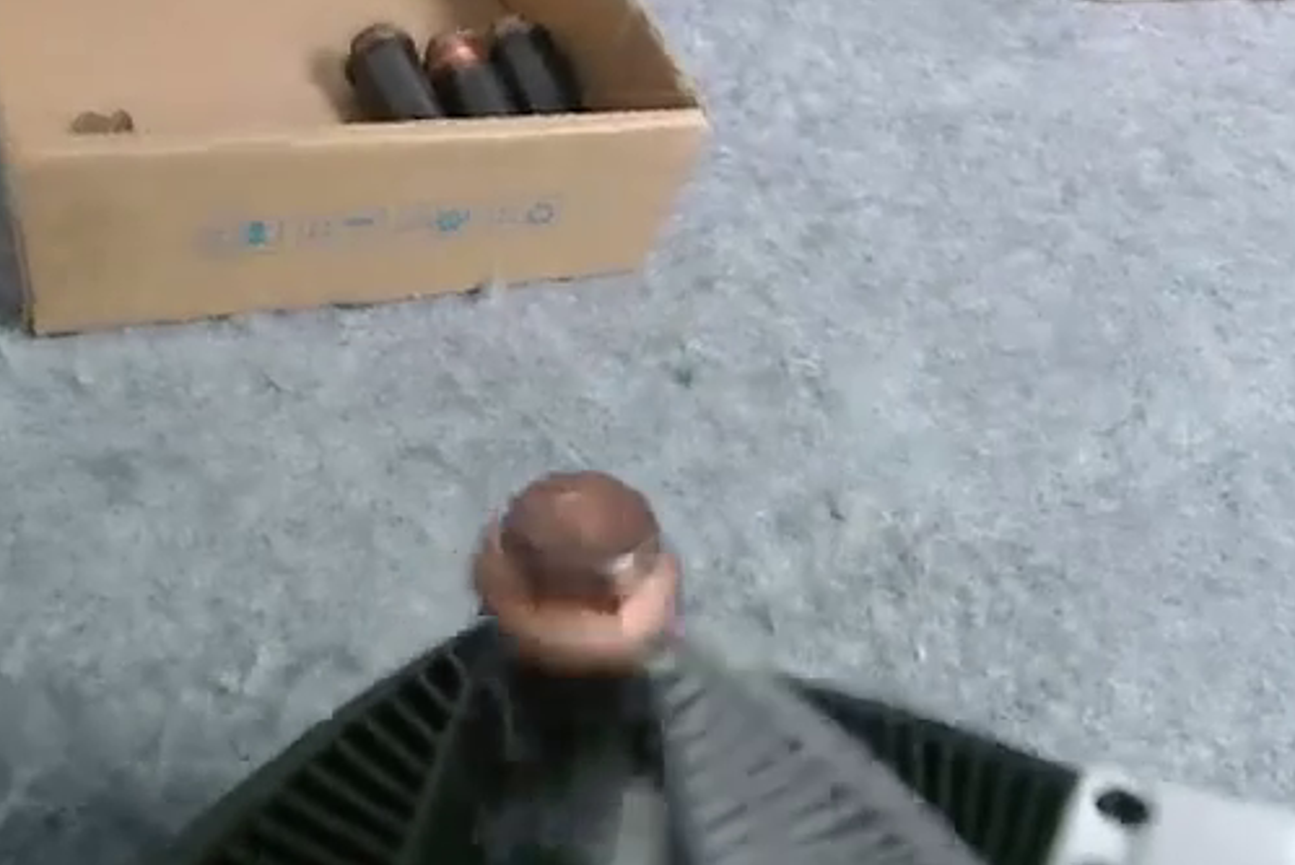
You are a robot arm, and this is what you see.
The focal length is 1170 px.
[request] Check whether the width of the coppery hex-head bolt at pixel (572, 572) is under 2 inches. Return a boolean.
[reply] true
